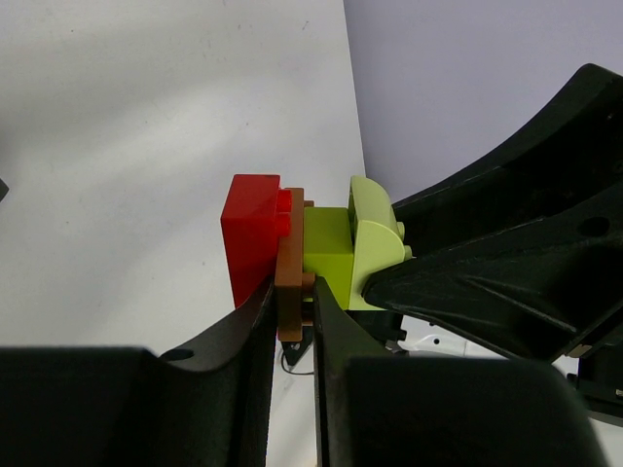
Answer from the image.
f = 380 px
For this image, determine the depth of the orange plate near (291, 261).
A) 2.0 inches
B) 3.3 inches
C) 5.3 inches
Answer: C
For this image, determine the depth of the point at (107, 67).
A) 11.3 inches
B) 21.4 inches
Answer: A
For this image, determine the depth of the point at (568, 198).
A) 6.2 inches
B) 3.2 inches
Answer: A
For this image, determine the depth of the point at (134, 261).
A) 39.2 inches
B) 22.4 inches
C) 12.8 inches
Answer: C
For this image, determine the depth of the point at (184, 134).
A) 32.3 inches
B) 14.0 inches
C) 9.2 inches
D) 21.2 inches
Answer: B
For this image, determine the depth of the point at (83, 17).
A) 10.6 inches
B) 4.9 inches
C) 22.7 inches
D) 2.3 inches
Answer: A
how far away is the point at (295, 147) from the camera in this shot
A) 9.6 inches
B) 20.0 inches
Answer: B
